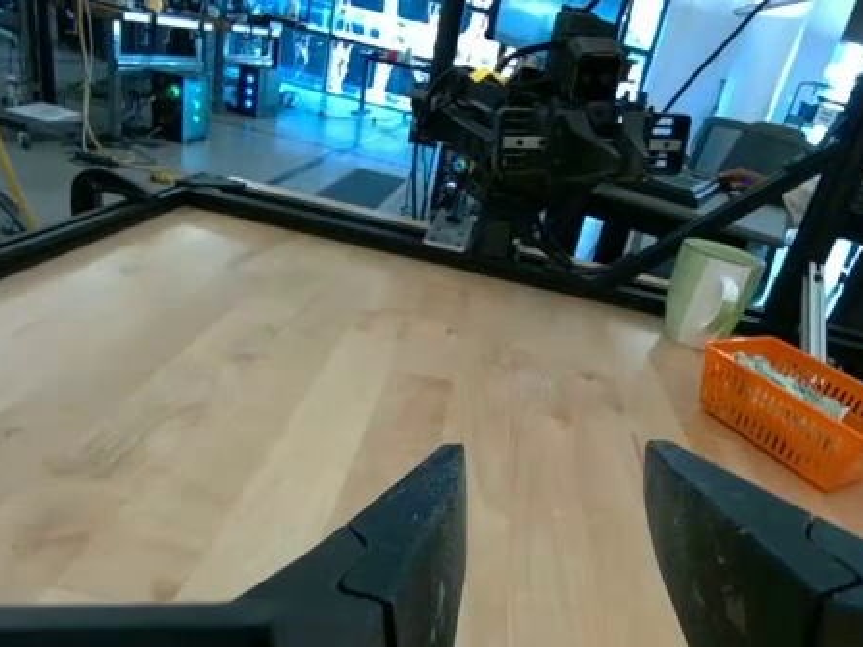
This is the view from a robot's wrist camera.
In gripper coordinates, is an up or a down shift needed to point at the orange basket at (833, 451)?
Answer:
Down
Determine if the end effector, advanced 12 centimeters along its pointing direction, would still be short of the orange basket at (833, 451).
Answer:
Yes
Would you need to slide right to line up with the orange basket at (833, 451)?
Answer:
Yes
